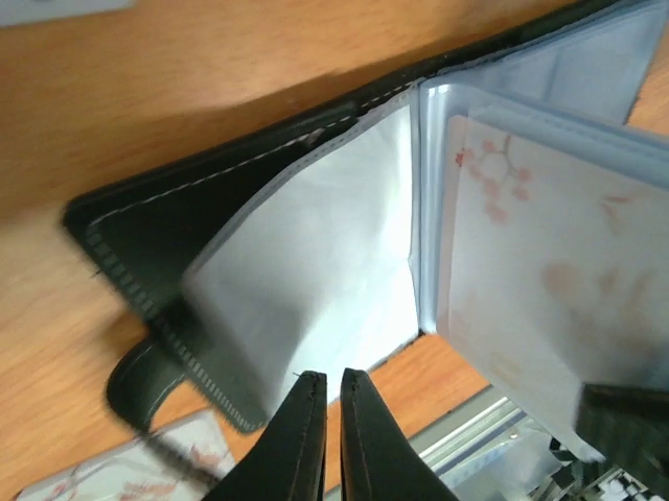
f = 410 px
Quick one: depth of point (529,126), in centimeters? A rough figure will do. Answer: 7 centimeters
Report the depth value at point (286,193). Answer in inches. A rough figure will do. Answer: 3 inches
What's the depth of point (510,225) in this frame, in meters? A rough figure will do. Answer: 0.09 meters
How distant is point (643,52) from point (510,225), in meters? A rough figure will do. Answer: 0.07 meters
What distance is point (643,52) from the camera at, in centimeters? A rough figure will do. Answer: 11 centimeters
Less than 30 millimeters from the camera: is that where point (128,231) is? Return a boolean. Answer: false
